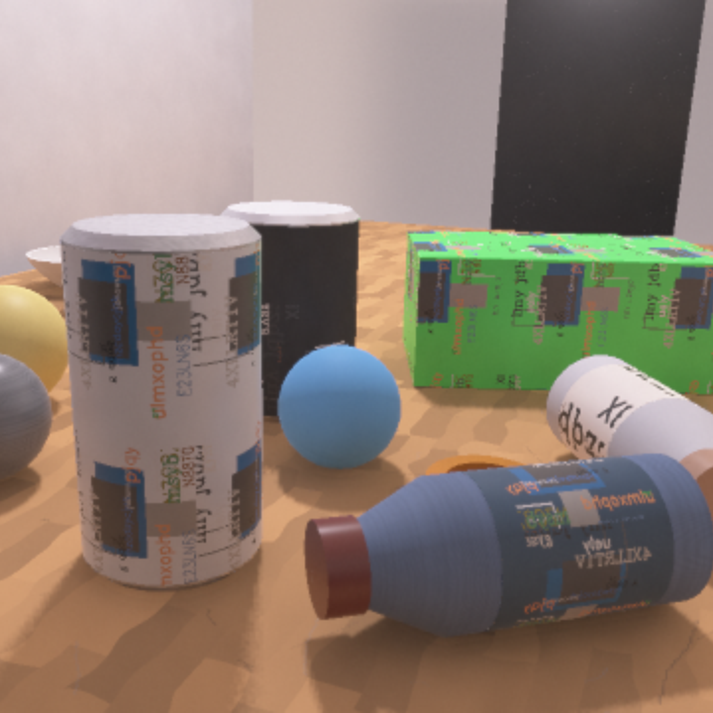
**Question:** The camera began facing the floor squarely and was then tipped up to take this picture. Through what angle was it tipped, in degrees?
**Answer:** 74

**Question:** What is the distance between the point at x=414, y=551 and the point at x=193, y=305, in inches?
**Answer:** 3.9

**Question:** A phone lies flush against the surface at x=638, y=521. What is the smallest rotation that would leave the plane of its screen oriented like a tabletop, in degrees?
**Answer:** 53

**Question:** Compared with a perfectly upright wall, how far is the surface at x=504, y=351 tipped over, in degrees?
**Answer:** 0

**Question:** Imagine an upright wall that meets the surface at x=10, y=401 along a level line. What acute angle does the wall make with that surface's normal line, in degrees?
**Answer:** 62

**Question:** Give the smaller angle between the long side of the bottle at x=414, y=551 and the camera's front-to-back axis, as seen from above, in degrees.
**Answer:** 73

